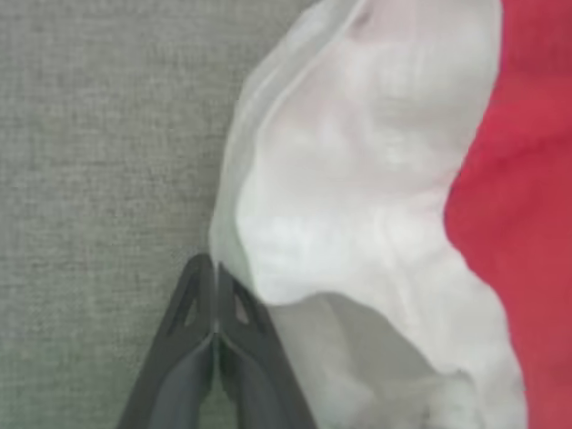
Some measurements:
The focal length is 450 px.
Comparing how far the spot at <31, 66> and the spot at <263, 421> are from the camera, the nearer is the spot at <263, 421>.
The camera's distance to the spot at <85, 363> comes out to 0.088 metres.
The picture puts the spot at <17, 231> at a depth of 0.092 metres.
